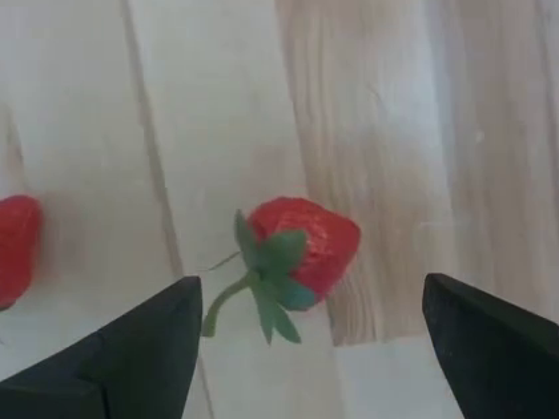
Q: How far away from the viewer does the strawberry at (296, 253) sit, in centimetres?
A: 11.1 centimetres, roughly.
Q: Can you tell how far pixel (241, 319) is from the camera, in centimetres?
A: It's 14.1 centimetres away.
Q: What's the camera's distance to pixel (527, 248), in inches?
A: That's 5.4 inches.
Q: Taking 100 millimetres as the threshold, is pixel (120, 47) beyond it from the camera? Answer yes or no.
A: yes
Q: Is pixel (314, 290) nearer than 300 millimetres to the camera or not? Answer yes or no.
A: yes
